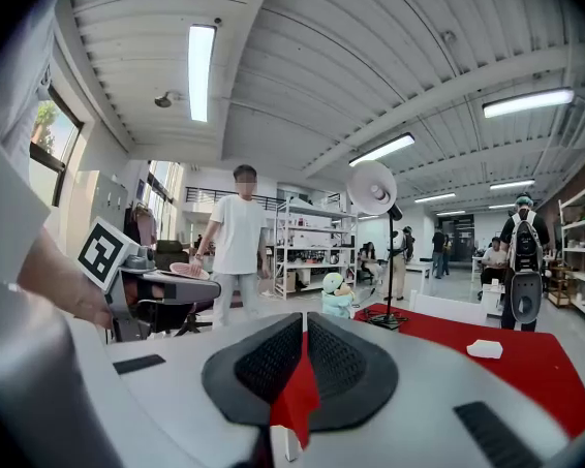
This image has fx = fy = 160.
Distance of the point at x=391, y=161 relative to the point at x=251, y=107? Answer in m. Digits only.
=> 2.88
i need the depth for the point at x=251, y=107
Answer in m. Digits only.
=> 1.71
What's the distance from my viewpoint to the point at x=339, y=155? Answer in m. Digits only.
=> 2.56
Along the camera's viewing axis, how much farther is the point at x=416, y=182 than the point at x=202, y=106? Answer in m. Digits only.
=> 2.13
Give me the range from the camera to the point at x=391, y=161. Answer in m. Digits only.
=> 2.80
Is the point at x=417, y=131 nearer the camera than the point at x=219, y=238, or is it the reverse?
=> point at x=219, y=238
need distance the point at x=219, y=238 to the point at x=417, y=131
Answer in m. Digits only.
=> 3.11
